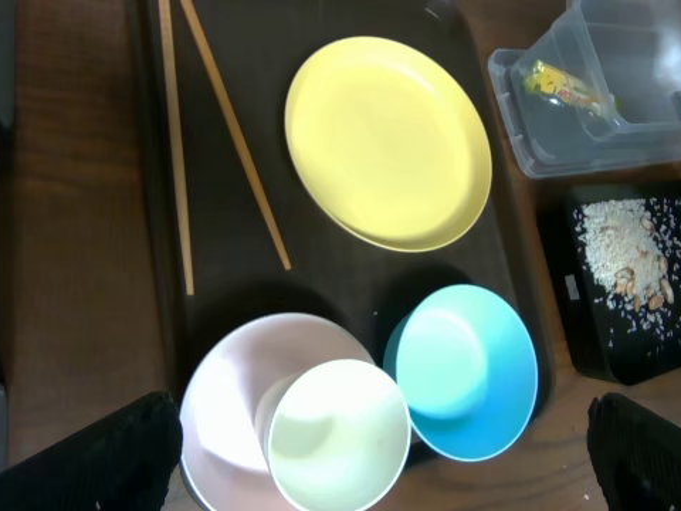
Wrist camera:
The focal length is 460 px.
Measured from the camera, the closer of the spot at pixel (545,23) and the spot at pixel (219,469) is the spot at pixel (219,469).
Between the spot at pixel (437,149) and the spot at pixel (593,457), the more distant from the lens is the spot at pixel (437,149).
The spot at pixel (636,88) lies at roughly 54 cm from the camera.
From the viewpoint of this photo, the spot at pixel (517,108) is 45 cm away.
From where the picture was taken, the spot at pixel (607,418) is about 8 cm away.
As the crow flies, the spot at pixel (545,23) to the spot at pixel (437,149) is 25 cm.
